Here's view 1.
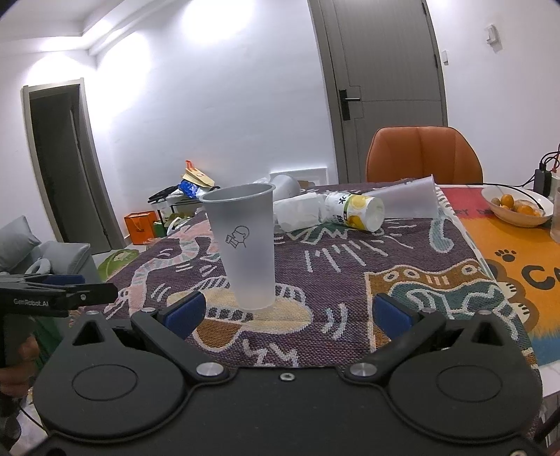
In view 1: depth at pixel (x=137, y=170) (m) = 2.3
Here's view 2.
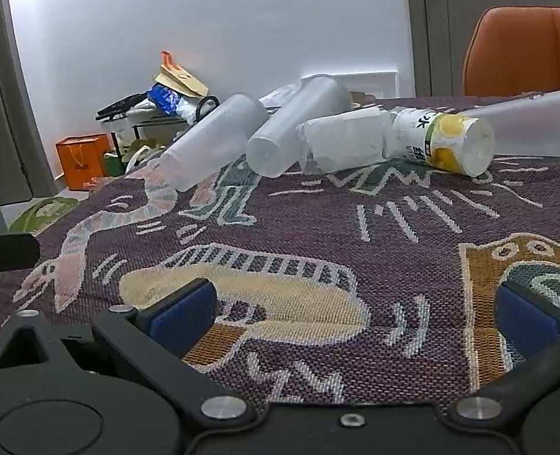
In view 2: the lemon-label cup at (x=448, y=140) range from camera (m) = 0.4
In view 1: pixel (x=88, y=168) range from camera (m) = 2.1
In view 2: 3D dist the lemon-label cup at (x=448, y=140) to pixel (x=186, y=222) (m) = 0.3
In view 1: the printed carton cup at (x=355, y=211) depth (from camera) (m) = 0.4
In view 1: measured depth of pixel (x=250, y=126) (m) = 1.9
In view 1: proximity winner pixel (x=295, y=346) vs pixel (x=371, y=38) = pixel (x=295, y=346)
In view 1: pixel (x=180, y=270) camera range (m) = 0.4
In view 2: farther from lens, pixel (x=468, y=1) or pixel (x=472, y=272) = pixel (x=468, y=1)
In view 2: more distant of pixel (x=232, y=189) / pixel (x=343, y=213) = pixel (x=232, y=189)
